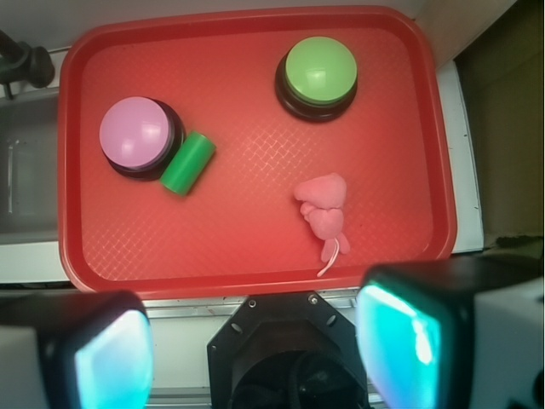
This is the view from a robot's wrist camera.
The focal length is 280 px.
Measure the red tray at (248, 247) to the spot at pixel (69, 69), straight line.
10.9 in.

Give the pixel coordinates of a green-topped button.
(319, 76)

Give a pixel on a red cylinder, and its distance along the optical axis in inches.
I can't find the red cylinder in this picture.

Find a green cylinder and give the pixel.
(188, 163)

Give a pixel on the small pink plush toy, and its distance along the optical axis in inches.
(324, 210), 10.5 in

